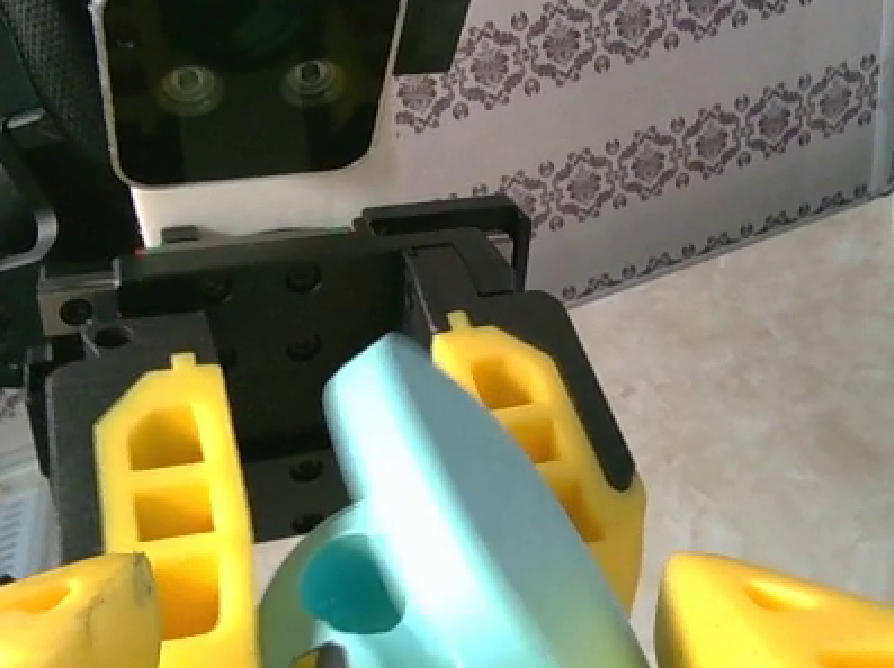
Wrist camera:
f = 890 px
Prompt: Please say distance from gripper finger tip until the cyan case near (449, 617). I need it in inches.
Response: Roughly 0.4 in.

